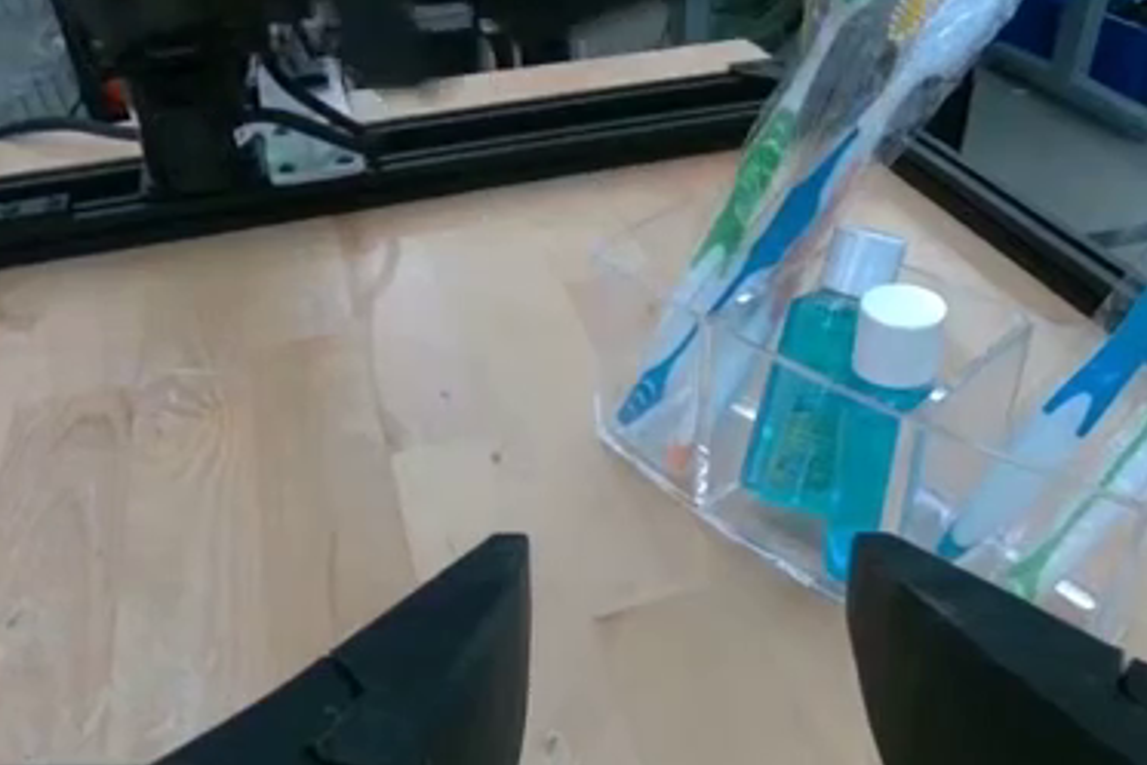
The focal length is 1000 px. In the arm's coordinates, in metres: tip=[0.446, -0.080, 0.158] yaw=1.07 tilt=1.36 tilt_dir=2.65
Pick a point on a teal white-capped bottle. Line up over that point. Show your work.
Teal white-capped bottle: at (825, 428)
Going straight down, the gripper lands: below the picture
Offset right in the picture ~ 0.052 m
Offset up in the picture ~ 0.156 m
Picture right, in the arm's axes = (cos(yaw), sin(yaw)) = (cos(1.07), sin(1.07)) = (0.480, 0.877)
Picture up, in the arm's axes = (-sin(yaw), cos(yaw)) = (-0.877, 0.480)
Move = offset right * picture right + offset up * picture up = 0.052 * (0.480, 0.877) + 0.156 * (-0.877, 0.480) = (-0.112, 0.120) m
Target = tip + move = (0.446, -0.080) + (-0.112, 0.120) = (0.334, 0.040) m
Distance to move = sqrt((-0.112)**2 + 0.120**2) = 0.164 m
Already lined up (within 0.02 m)? 0.164 >= 0.02, so no
